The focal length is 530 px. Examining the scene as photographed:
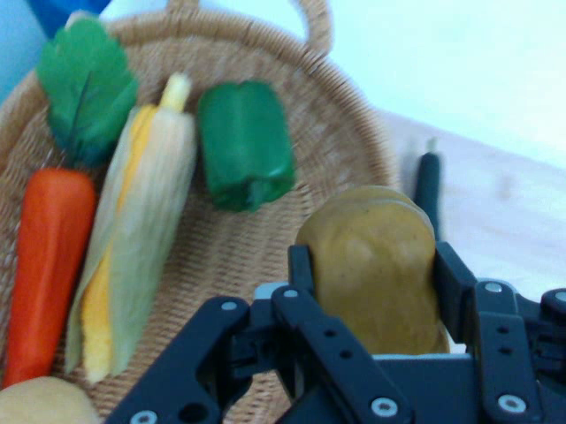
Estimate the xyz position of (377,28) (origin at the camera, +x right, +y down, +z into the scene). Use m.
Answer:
(0.083, -0.163, 0.479)

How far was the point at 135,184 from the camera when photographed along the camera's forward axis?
0.349m

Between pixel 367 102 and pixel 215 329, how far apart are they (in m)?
0.265

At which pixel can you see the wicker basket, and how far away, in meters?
(346, 133), 0.386 meters

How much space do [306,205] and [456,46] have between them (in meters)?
0.213

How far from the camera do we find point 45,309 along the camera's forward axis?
341 mm

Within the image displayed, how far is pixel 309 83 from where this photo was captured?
38.4 centimetres

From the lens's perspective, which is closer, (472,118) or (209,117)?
(209,117)

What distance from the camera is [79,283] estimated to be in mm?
360

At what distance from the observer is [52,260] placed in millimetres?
342

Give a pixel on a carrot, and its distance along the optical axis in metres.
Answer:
(49, 264), 0.341 metres

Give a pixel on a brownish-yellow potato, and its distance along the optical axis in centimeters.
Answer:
(376, 275), 17.2 centimeters

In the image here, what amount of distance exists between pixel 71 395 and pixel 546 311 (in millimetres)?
280

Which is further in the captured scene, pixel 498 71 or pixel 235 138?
pixel 498 71

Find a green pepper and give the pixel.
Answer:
[247,147]

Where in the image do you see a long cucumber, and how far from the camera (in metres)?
(426,182), 0.411 metres

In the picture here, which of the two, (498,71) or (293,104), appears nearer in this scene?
(293,104)

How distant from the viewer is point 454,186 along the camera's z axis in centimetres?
44.2

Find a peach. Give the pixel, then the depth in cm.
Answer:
(44,403), 31.2 cm

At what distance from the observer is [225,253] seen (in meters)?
0.400

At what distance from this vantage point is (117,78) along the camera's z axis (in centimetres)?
35.2

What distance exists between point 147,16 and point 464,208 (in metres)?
0.282

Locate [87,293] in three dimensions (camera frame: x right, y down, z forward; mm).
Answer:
(-124, 52, 339)
